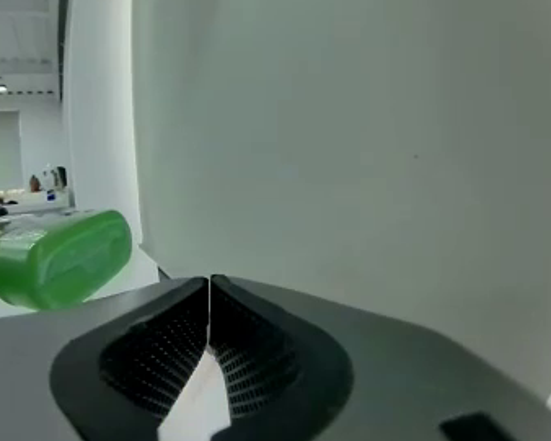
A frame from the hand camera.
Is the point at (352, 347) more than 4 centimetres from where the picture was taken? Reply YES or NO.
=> YES
